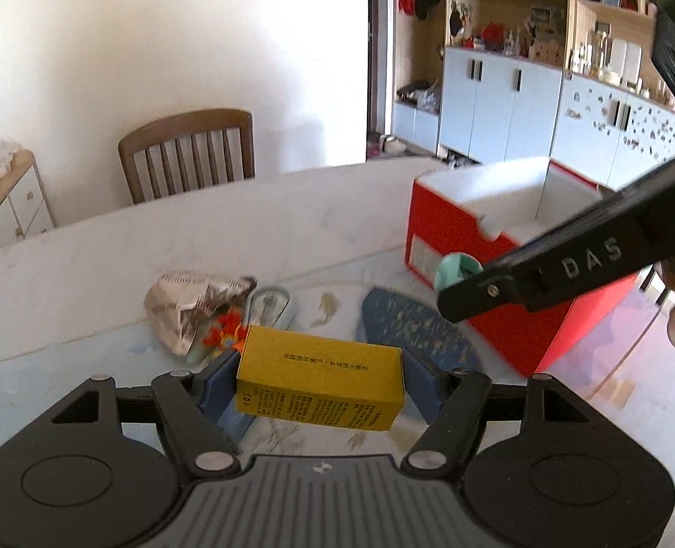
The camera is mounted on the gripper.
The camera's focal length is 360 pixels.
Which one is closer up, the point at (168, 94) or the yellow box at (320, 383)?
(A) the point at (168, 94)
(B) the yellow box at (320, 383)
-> (B) the yellow box at (320, 383)
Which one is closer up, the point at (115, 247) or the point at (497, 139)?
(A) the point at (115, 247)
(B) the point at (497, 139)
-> (A) the point at (115, 247)
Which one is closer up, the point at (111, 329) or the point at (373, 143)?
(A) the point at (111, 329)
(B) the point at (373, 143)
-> (A) the point at (111, 329)
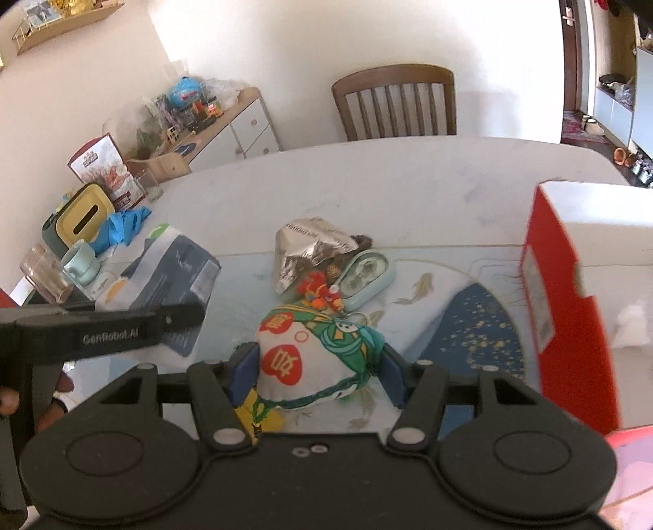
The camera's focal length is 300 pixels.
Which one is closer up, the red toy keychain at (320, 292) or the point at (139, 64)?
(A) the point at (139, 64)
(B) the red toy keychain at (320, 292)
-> (B) the red toy keychain at (320, 292)
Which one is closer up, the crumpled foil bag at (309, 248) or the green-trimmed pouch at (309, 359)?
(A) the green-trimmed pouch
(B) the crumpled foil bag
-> (A) the green-trimmed pouch
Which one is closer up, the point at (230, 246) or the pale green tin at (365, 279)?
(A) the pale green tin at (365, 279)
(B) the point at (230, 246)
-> (A) the pale green tin at (365, 279)
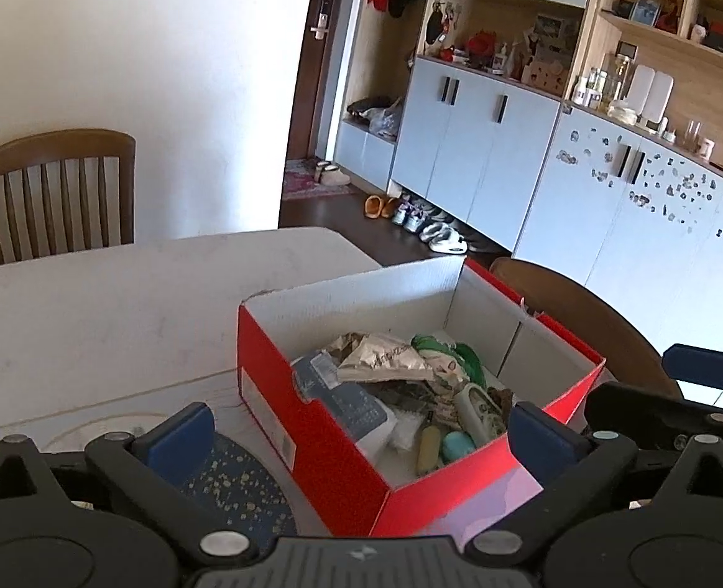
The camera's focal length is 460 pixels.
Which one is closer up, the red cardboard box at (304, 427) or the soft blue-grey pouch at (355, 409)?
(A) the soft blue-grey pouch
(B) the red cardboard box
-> (B) the red cardboard box
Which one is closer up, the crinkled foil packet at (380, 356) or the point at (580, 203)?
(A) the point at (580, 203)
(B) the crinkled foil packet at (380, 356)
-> (B) the crinkled foil packet at (380, 356)
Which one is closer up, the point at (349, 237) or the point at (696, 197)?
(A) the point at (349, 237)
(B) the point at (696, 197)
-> (B) the point at (696, 197)
